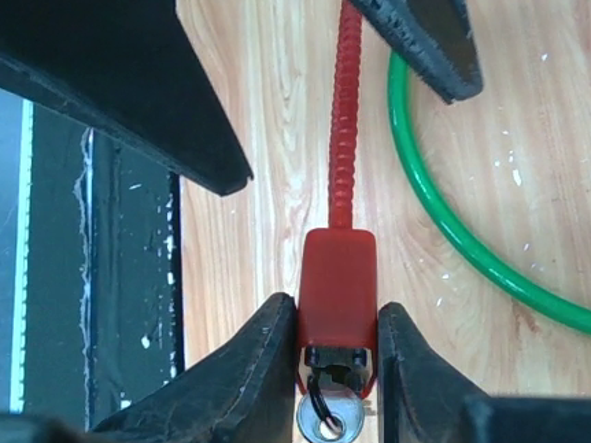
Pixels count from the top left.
the spot at pixel (x=139, y=276) depth value (centimeters): 39.6
the spot at pixel (x=117, y=327) depth value (centimeters): 39.3
the spot at pixel (x=359, y=362) depth value (centimeters): 12.2
the spot at pixel (x=269, y=159) depth value (centimeters): 37.5
the spot at pixel (x=588, y=61) depth value (centimeters): 30.5
the spot at pixel (x=309, y=224) depth value (centimeters): 35.3
the spot at pixel (x=89, y=4) depth from viewpoint (centimeters): 15.8
